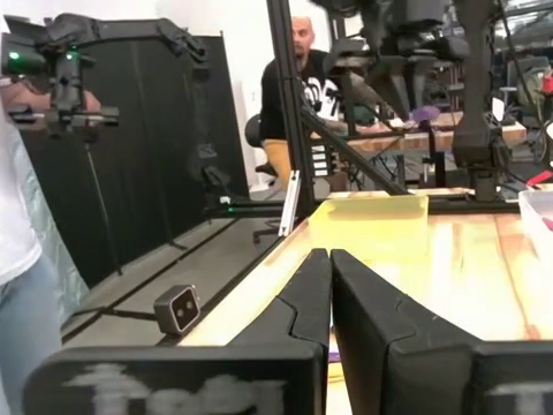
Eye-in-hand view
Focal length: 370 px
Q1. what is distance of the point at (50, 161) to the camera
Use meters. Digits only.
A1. 2.21

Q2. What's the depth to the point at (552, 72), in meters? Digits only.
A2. 3.24

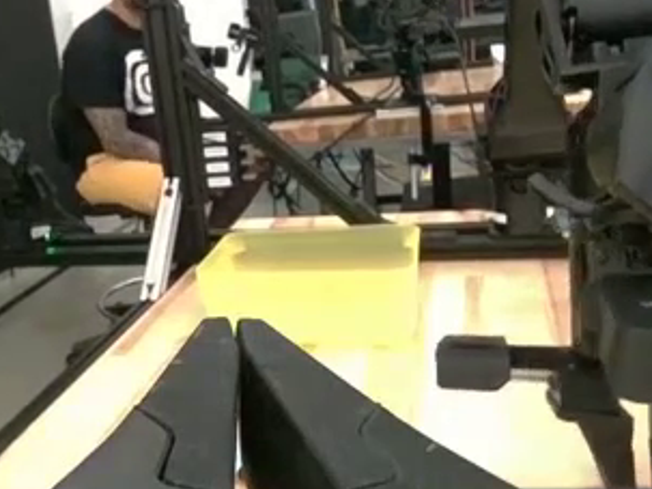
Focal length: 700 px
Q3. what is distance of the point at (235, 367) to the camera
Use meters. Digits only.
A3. 0.09

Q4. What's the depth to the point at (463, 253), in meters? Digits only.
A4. 0.77

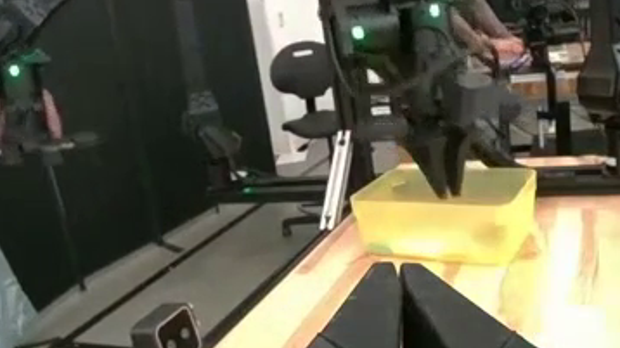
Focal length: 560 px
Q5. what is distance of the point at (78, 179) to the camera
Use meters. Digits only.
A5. 2.60

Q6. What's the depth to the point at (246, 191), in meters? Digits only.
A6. 0.92

